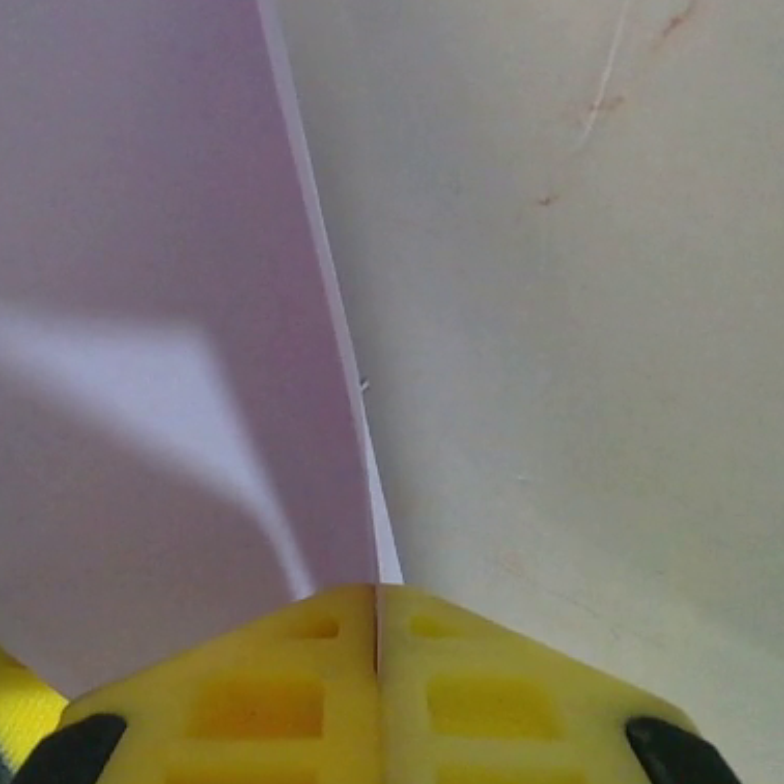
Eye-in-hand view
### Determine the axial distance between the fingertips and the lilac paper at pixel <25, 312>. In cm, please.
approx. 4.2 cm

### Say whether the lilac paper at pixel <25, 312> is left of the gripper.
yes

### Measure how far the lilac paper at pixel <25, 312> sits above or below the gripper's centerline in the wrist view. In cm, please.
2.0 cm up

